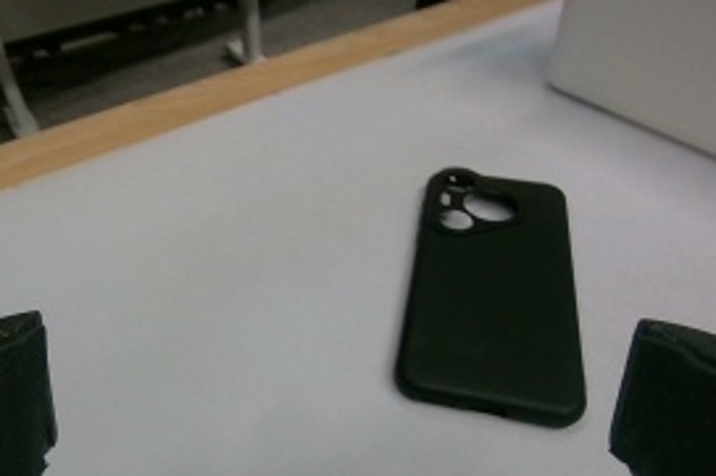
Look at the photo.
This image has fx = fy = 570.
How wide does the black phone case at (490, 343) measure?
Roughly 7.4 centimetres.
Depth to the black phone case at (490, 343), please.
Looks like 25.1 centimetres.
